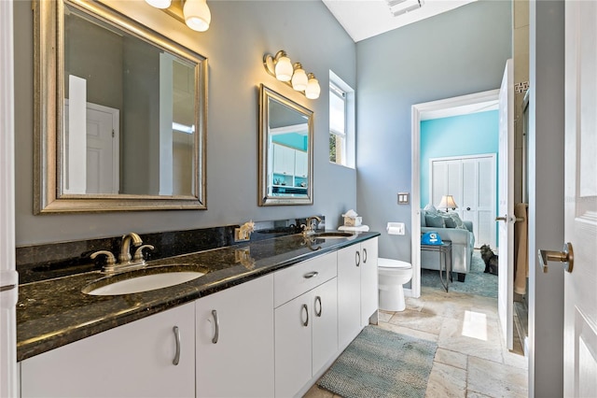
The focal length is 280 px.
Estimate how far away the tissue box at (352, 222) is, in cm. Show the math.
Opposite edges: (343, 221), (362, 221)
True size ≈ 19.6 cm
Size in pixels = 362 - 343 = 19 px
Distance = focal length · true size / size in pixels = 280 · 19.6 / 19 = 288.8 cm
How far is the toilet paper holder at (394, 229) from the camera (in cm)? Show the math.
Opposite edges: (386, 228), (405, 228)
True size ≈ 21.4 cm
Size in pixels = 405 - 386 = 19 px
Distance = focal length · true size / size in pixels = 280 · 21.4 / 19 = 315.4 cm
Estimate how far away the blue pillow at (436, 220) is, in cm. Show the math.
Opposite edges: (424, 220), (444, 220)
True size ≈ 26.0 cm
Size in pixels = 444 - 424 = 20 px
Distance = focal length · true size / size in pixels = 280 · 26.0 / 20 = 364.0 cm
